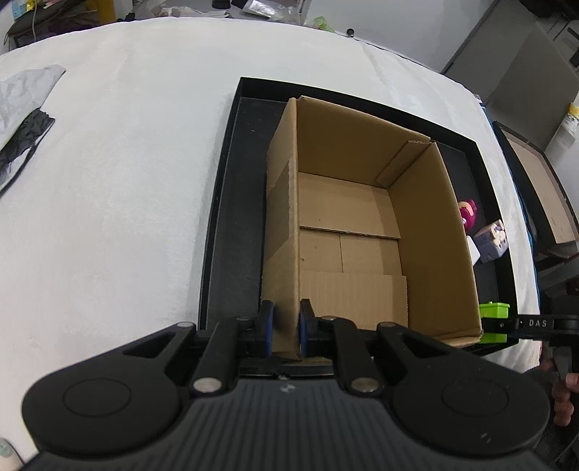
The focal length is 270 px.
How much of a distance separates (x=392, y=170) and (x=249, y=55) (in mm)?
317

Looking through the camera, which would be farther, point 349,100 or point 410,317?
point 349,100

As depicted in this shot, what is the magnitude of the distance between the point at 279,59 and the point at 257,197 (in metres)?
0.287

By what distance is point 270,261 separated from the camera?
18.2 centimetres

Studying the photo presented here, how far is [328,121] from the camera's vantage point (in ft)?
0.721

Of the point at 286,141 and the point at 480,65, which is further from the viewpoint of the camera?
the point at 480,65

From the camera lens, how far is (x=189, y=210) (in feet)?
0.861

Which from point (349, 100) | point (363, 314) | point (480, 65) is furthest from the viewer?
point (480, 65)

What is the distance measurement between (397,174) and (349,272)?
0.126m

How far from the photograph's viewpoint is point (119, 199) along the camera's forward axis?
0.251 metres

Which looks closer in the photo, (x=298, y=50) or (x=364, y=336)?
(x=364, y=336)

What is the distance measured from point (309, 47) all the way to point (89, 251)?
49.6 cm

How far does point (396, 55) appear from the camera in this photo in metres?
0.485

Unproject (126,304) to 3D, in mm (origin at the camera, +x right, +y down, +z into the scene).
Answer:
(-150, 59, 217)

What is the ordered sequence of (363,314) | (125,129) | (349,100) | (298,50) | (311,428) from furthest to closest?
(298,50)
(349,100)
(125,129)
(363,314)
(311,428)

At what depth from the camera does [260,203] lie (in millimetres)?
281

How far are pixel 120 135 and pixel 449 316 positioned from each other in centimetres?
41.7

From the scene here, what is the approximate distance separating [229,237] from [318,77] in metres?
0.316

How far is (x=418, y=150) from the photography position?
0.240 metres

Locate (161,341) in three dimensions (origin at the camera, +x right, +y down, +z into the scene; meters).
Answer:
(-0.044, 0.035, 0.082)

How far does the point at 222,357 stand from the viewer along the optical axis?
2.86 inches

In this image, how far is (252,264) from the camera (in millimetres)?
256

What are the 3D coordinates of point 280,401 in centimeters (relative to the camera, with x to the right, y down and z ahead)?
(-0.1, 3.6, 5.4)
